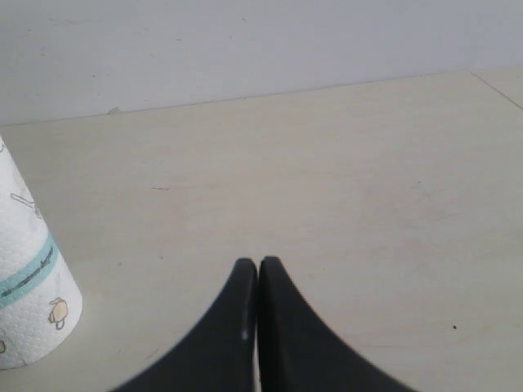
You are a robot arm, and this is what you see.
The paper towel roll at column 41, row 297 is how far from the camera? Reply in plain English.
0.295 m, roughly.
need to line up on the paper towel roll at column 41, row 297, how much each way
Reply in plain English.
0.157 m to the left and 0.112 m down, roughly.
